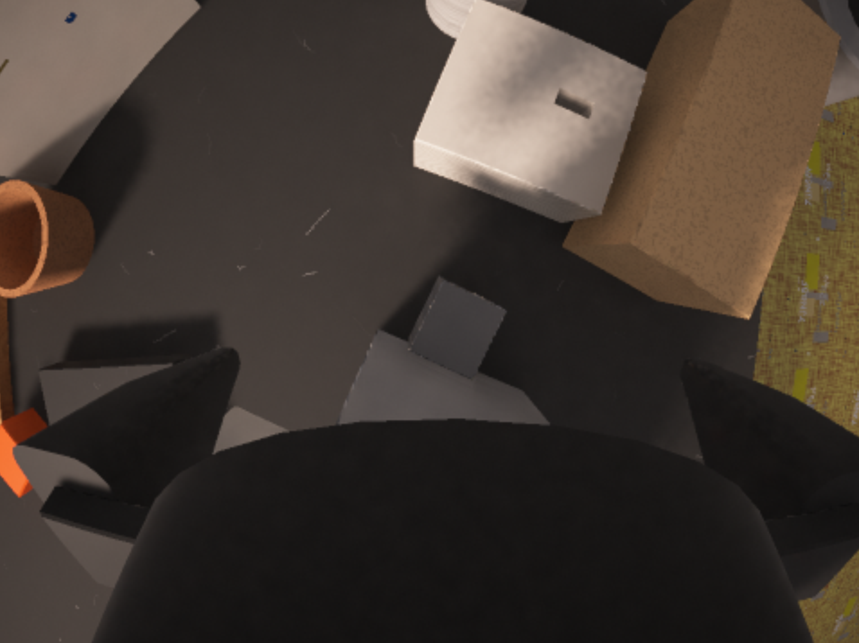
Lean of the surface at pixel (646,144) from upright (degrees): 0
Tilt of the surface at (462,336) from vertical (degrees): 90
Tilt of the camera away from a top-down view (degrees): 8
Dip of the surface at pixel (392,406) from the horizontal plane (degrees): 90
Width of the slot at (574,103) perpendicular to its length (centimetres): 0.6
